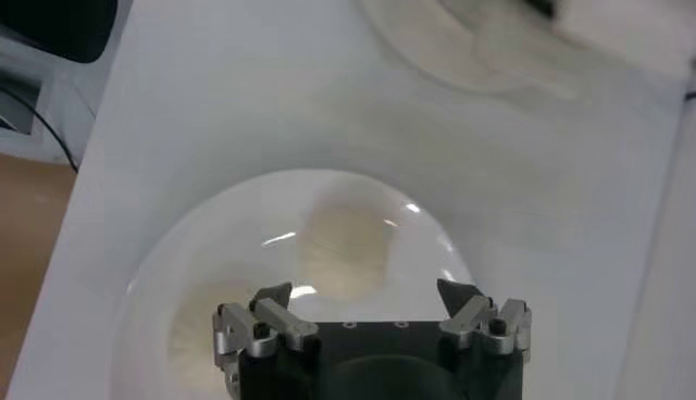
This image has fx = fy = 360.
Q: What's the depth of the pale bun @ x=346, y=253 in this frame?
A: 32.4 centimeters or so.
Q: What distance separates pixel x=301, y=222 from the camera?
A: The camera is 30.9 centimeters from pixel x=301, y=222.
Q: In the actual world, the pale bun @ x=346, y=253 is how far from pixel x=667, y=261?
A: Around 38.8 centimeters.
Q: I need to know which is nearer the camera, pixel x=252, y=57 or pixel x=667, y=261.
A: It looks like pixel x=252, y=57 is nearer.
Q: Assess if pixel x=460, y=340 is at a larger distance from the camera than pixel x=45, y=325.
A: No
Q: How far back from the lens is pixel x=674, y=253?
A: That's 41.6 centimeters.
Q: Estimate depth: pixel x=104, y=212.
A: Pixel x=104, y=212 sits about 28.1 centimeters away.
